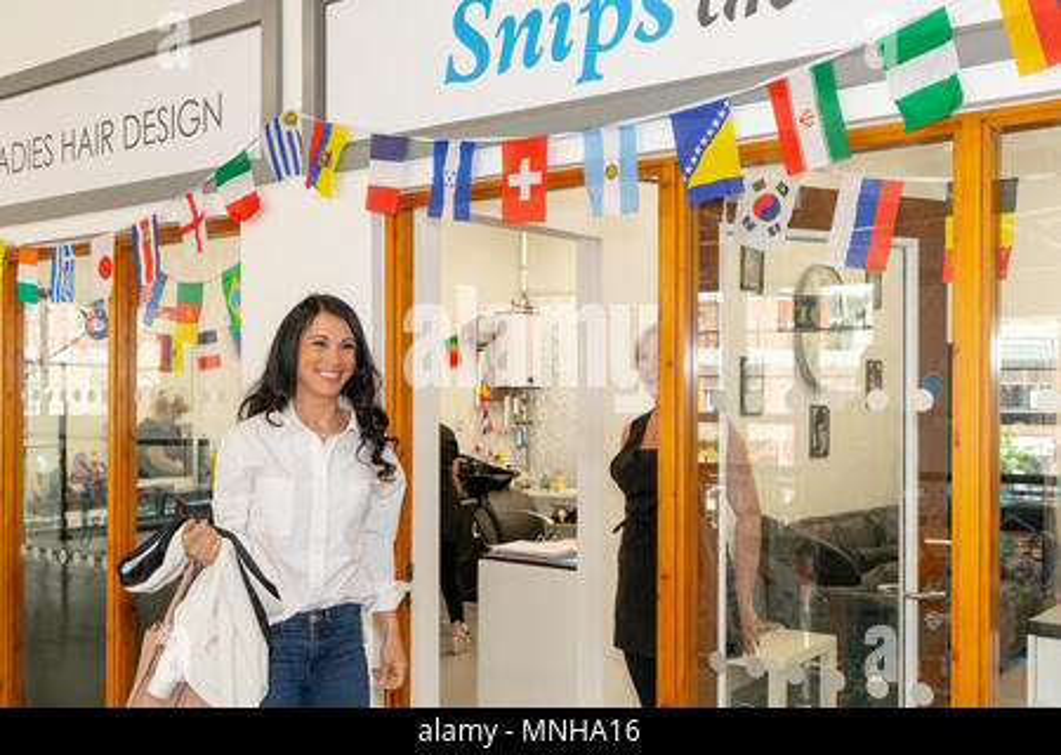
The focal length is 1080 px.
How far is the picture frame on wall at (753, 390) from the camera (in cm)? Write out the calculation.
Endpoints: (748, 356), (748, 416)
Real size ≈ 14.0 cm
Size in pixels = 416 − 356 = 60 px
Depth = focal length × real size / size in pixels = 1080 × 14.0 / 60 = 252.0 cm
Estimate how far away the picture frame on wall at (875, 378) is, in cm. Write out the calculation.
Endpoints: (868, 358), (868, 394)
Real size ≈ 7.8 cm
Size in pixels = 394 − 358 = 36 px
Depth = focal length × real size / size in pixels = 1080 × 7.8 / 36 = 234.0 cm
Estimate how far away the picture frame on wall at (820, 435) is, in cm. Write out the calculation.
Endpoints: (820, 404), (819, 458)
Real size ≈ 12.2 cm
Size in pixels = √((820 − 819)² + (458 − 404)²) = 54 px
Depth = focal length × real size / size in pixels = 1080 × 12.2 / 54 = 244.0 cm
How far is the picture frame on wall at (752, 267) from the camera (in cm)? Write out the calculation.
Endpoints: (752, 248), (751, 292)
Real size ≈ 10.5 cm
Size in pixels = √((752 − 751)² + (292 − 248)²) = 44 px
Depth = focal length × real size / size in pixels = 1080 × 10.5 / 44 = 257.7 cm
